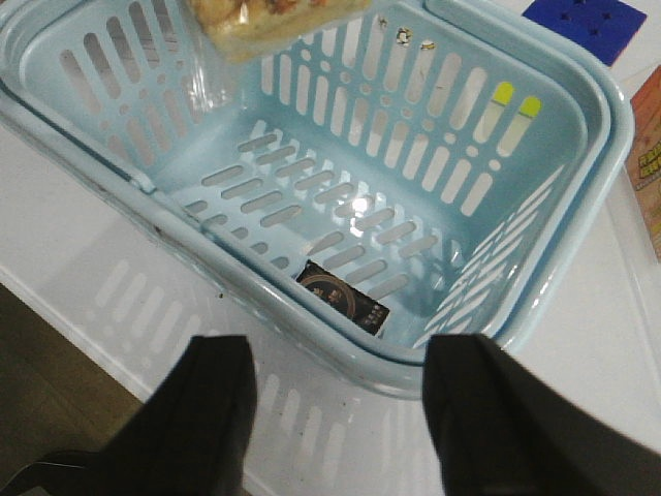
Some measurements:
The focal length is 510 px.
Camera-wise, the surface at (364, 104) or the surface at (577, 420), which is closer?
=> the surface at (577, 420)
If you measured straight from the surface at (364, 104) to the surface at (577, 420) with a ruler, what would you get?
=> 353 mm
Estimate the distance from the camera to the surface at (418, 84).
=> 359 mm
